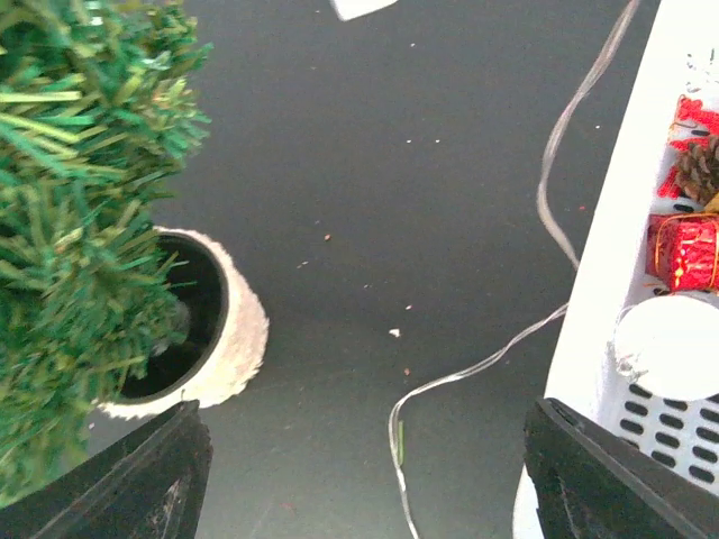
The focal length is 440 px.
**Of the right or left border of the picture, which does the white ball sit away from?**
left

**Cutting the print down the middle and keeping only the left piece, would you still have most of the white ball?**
no

